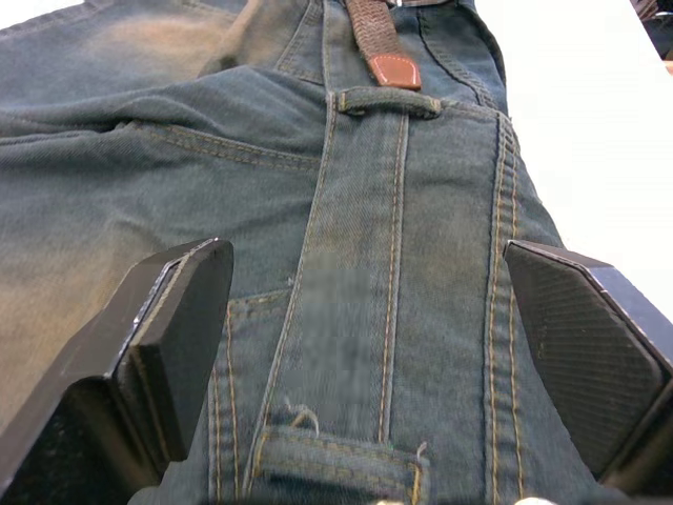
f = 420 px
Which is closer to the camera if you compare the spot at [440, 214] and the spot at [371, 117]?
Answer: The spot at [440, 214]
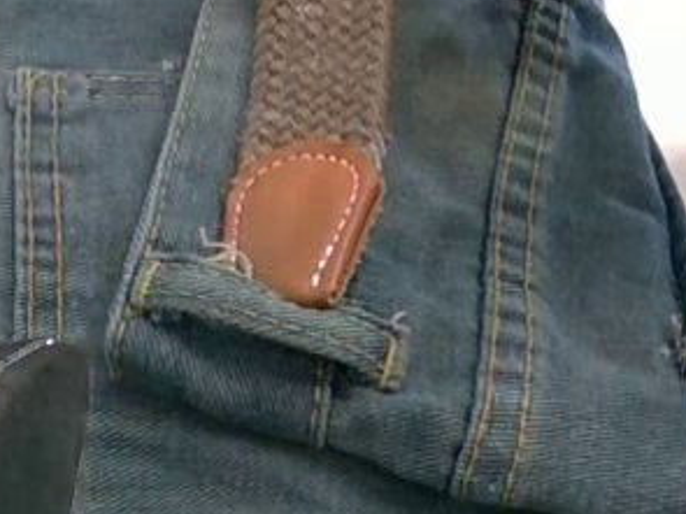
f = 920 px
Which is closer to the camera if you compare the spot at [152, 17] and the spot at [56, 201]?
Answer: The spot at [56, 201]
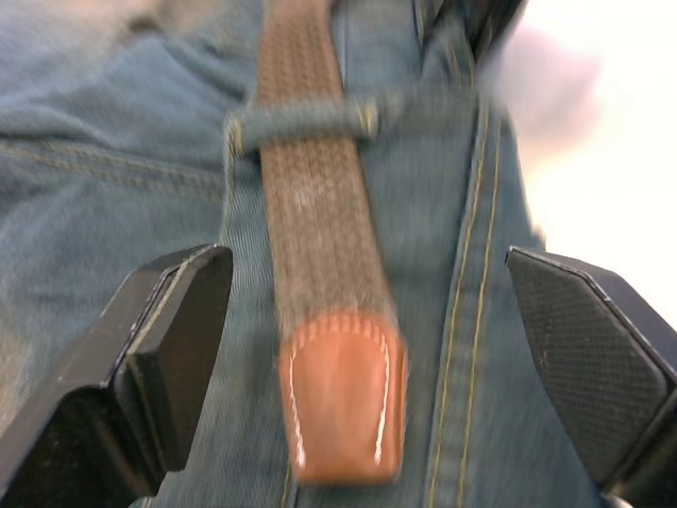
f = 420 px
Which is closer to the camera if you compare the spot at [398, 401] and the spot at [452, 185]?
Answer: The spot at [398, 401]
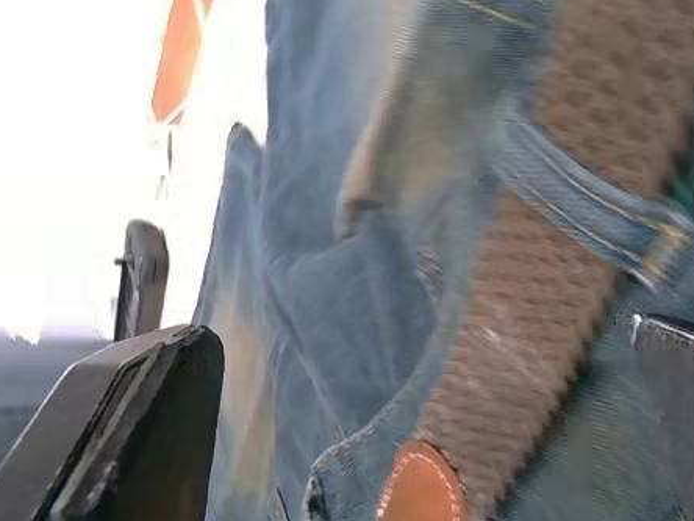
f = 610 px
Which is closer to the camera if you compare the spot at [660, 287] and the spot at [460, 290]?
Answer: The spot at [660, 287]
